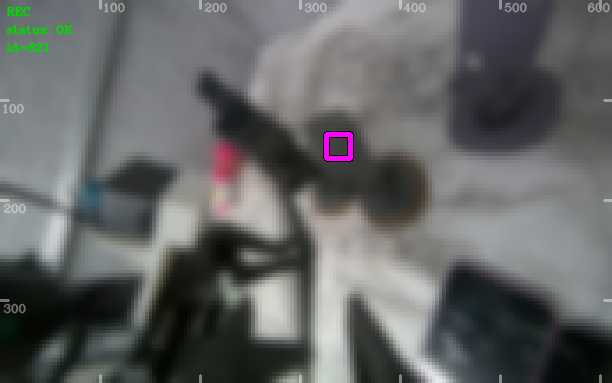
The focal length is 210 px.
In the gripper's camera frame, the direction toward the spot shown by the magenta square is up.
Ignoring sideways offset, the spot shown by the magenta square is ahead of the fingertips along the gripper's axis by 15.0 centimetres.
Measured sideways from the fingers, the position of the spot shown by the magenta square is 4.5 centimetres right.
